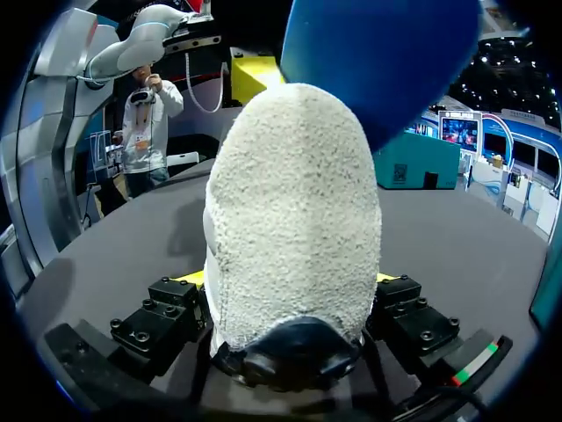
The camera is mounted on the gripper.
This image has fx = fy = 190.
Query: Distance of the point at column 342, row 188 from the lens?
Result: I'd say 0.054 m.
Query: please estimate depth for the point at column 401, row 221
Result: It's roughly 0.238 m from the lens.
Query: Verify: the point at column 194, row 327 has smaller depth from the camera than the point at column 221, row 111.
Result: yes
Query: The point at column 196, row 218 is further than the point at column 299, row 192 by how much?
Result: About 0.209 m further away.
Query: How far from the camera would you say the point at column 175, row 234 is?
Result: 0.216 m.
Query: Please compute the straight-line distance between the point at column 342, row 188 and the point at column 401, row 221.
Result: That's roughly 0.245 m.
